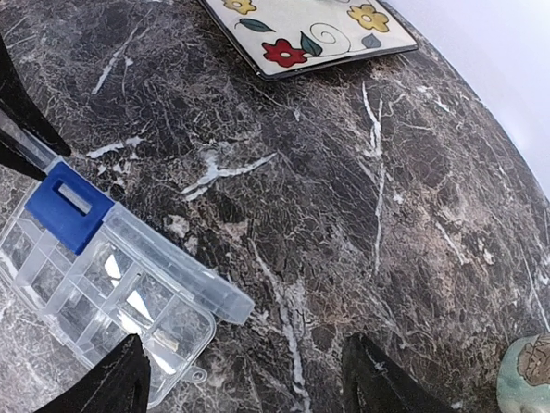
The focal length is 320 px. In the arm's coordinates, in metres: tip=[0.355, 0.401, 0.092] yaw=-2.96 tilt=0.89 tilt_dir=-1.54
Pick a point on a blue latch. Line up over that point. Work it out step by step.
Blue latch: pixel (67, 204)
Spot straight below the gripper: (221, 342)
Error right in the image ~ -0.057 m
Error up in the image ~ 0.040 m
Image right, in the arm's axes = (cos(yaw), sin(yaw)) = (cos(-2.96), sin(-2.96)) = (-0.984, -0.181)
Image up, in the arm's axes = (-sin(yaw), cos(yaw)) = (0.181, -0.984)
Move = error right * image right + error up * image up = -0.057 * (-0.984, -0.181) + 0.040 * (0.181, -0.984) = (0.063, -0.029) m
New position = tip + move = (0.355, 0.401) + (0.063, -0.029) = (0.418, 0.372) m
Distance to move = sqrt(0.063**2 + (-0.029)**2) = 0.069 m
Already lined up (within 0.02 m)? 0.069 >= 0.02, so no
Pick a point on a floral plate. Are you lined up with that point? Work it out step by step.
Floral plate: pixel (289, 33)
Spot straight below the gripper: (221, 342)
Error right in the image ~ 0.052 m
Error up in the image ~ 0.247 m
Image right, in the arm's axes = (cos(yaw), sin(yaw)) = (cos(-2.96), sin(-2.96)) = (-0.984, -0.181)
Image up, in the arm's axes = (-sin(yaw), cos(yaw)) = (0.181, -0.984)
Move = error right * image right + error up * image up = 0.052 * (-0.984, -0.181) + 0.247 * (0.181, -0.984) = (-0.006, -0.252) m
New position = tip + move = (0.355, 0.401) + (-0.006, -0.252) = (0.349, 0.149) m
Distance to move = sqrt((-0.006)**2 + (-0.252)**2) = 0.252 m
Lined up (within 0.02 m)? 0.252 >= 0.02, so no
